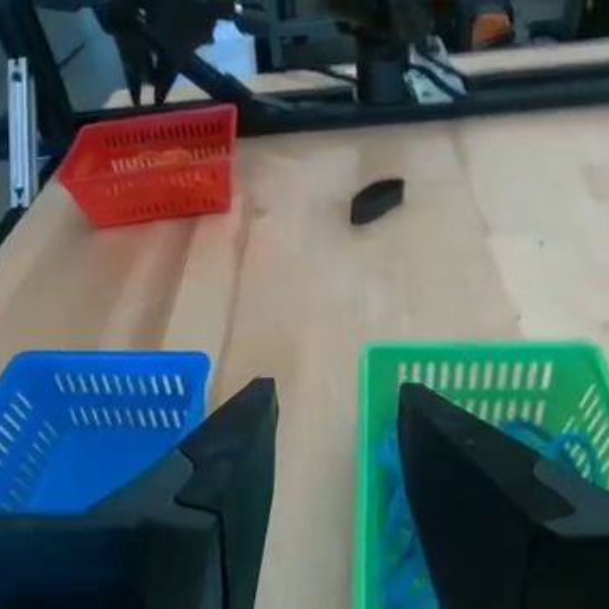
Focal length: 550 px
| depth at the blue basket at pixel (87,413) | 31 cm |
| the red basket at pixel (131,153)_width | 15 cm |
